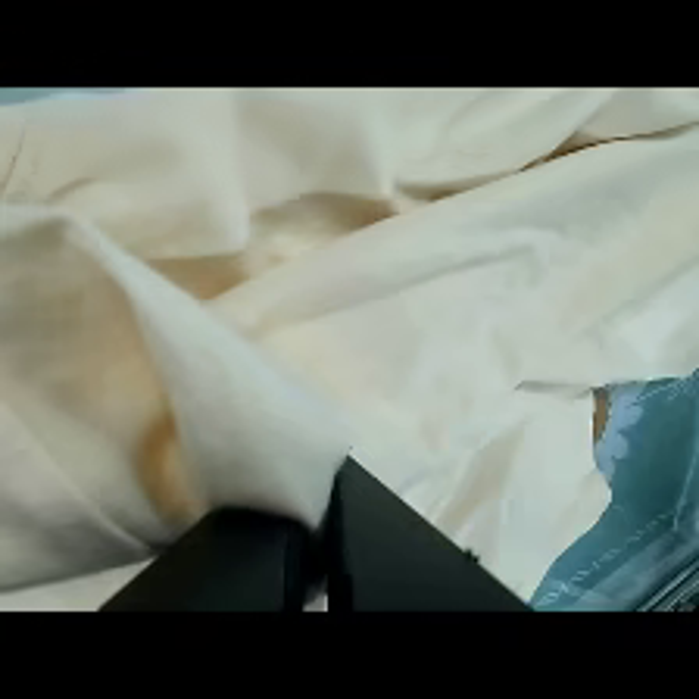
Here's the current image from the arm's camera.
Straight-line distance, the spot at pixel x=659, y=441 to the spot at pixel x=597, y=444?
1: 5.9 in 2: 10.6 in 3: 3.3 in

3

is the camera less than 10 in away from the spot at pixel x=597, y=444
1: Yes 2: No

2

please estimate depth for the spot at pixel x=691, y=454
1: 3.3 in 2: 6.1 in 3: 11.4 in 4: 21.1 in

4

How far off is the spot at pixel x=625, y=397 from whoever took this picture?
1: 26.9 in 2: 41.9 in 3: 11.1 in 4: 17.3 in

4

How far away does the spot at pixel x=659, y=441 sit from the point where this was shot?
1: 19.3 in 2: 30.3 in 3: 47.5 in 4: 74.5 in

1

What distance separates the spot at pixel x=600, y=416 from the spot at pixel x=563, y=569?
1: 6.0 in 2: 3.9 in

2

How far does the camera sit from the spot at pixel x=600, y=416?
1: 16.8 in 2: 36.3 in

1

